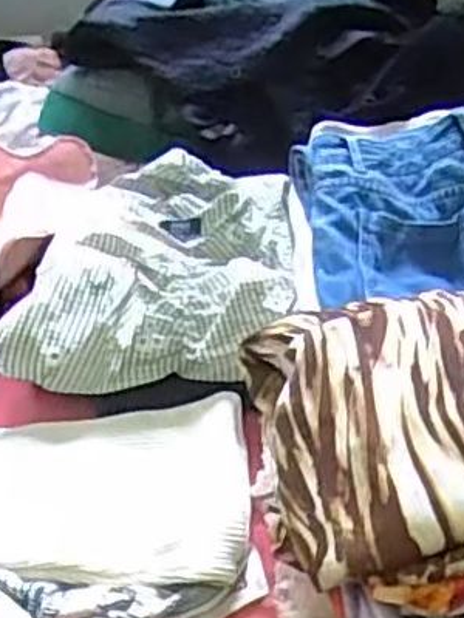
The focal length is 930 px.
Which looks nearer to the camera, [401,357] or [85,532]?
[401,357]

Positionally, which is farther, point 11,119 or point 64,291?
point 11,119

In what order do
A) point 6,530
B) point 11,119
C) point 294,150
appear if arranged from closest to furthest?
1. point 6,530
2. point 294,150
3. point 11,119

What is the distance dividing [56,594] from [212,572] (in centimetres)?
12.1

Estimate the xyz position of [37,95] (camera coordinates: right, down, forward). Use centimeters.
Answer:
(-24.3, -27.0, 119.7)

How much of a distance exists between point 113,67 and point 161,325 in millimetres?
409

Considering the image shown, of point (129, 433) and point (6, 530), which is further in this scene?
point (129, 433)

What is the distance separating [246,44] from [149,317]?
0.381 metres

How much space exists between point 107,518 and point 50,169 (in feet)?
1.482

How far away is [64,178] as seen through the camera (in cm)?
104.7

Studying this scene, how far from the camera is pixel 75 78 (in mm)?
1146

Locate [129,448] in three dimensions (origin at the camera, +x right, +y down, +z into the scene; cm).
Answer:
(-8.8, 12.1, 80.4)

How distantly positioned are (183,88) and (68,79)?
0.198 m

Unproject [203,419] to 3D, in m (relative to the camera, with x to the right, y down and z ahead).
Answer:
(-0.024, 0.096, 0.800)

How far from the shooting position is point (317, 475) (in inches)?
23.35

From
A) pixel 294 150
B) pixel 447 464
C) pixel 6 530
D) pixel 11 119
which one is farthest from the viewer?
pixel 11 119

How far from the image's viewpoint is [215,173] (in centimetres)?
97.6

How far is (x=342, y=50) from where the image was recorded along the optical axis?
1070 mm

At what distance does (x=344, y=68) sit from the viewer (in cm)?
106.6

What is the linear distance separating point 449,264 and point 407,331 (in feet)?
0.781

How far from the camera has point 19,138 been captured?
3.904ft

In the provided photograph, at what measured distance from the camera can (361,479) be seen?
583 millimetres

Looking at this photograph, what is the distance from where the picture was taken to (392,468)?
58.7 centimetres
